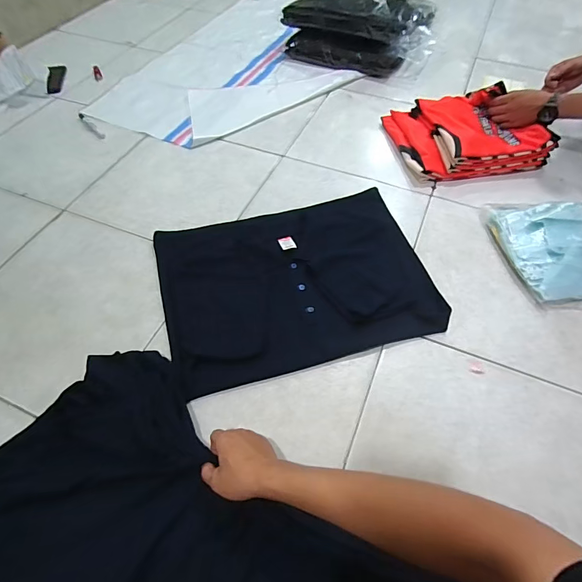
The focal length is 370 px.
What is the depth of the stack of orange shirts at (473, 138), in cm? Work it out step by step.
Endpoints: (406, 167), (557, 135)
Actual size: about 40.2 cm
Size in pixels = sqrt((557 - 406)^2 + (167 - 135)^2) = 154 px
Distance = focal length * actual size / size in pixels = 370 * 40.2 / 154 = 96.6 cm
